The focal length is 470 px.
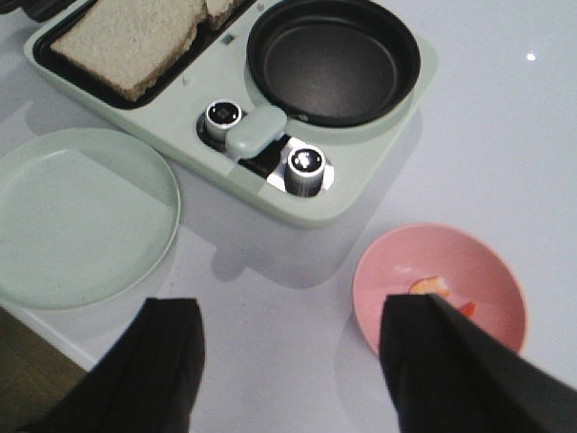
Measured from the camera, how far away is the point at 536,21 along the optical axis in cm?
59.4

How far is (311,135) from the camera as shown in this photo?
41.9 cm

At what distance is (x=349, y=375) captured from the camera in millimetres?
390

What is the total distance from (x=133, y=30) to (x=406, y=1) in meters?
0.35

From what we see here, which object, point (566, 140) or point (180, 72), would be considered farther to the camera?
point (566, 140)

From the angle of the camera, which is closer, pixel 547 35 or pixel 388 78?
pixel 388 78

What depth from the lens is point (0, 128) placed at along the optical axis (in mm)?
473

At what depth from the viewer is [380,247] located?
0.38 meters

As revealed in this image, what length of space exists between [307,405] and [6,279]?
27.2cm

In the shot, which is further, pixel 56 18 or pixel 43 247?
pixel 56 18

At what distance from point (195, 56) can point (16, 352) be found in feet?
3.21

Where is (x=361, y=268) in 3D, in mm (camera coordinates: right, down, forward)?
(57, 41, 370)

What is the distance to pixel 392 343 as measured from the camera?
0.10m

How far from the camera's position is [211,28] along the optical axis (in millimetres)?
467

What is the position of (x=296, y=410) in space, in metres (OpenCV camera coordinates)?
(0.006, 0.153, 0.376)

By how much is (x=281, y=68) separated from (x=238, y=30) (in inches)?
2.48

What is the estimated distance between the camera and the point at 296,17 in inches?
18.93
